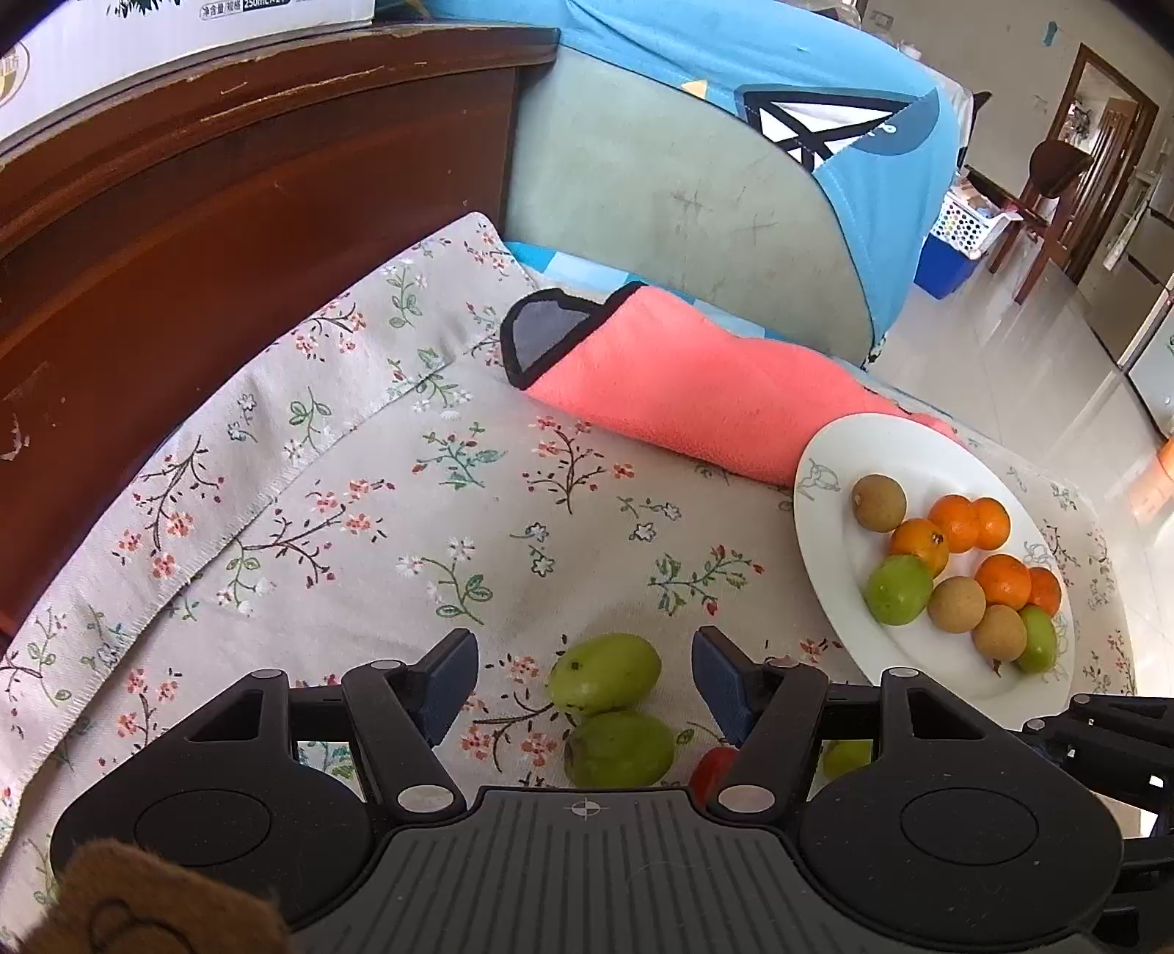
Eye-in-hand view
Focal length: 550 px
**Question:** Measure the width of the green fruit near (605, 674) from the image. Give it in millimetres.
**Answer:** 25 mm.

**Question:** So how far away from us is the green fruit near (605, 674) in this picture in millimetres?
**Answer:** 170 mm.

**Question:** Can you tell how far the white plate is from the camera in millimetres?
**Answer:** 278 mm.

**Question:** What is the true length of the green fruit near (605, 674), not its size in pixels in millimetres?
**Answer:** 39 mm.

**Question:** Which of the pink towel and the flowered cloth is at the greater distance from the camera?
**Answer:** The pink towel.

